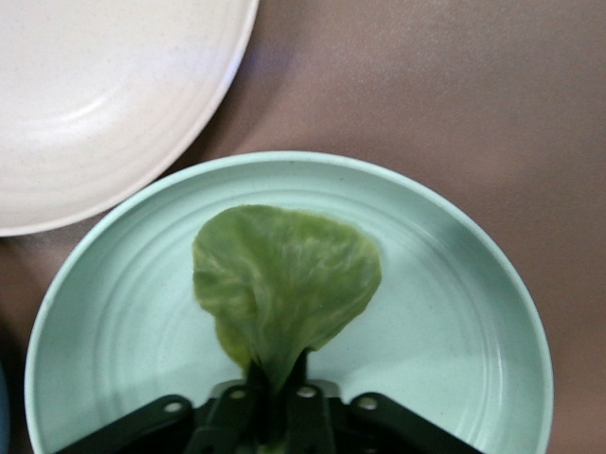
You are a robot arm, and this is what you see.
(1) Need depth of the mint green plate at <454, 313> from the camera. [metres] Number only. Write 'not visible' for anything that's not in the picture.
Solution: 0.149
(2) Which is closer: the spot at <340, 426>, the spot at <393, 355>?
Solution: spot at <340, 426>
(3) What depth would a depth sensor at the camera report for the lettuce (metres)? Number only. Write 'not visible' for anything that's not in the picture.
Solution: 0.134
